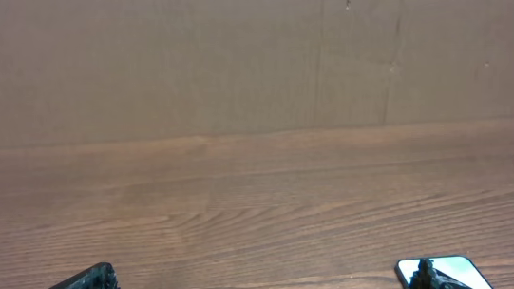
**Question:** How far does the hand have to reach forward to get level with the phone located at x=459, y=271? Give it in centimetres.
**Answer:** 15.1 centimetres

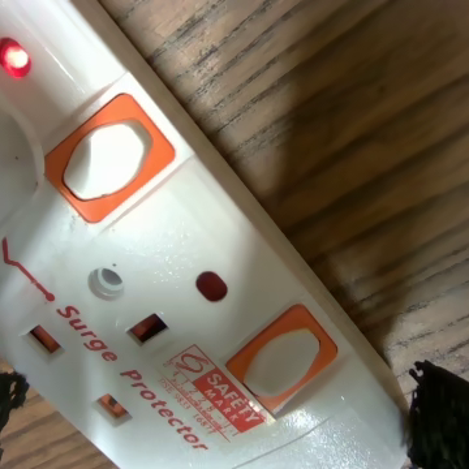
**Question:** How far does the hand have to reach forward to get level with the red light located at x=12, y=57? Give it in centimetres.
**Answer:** 0.6 centimetres

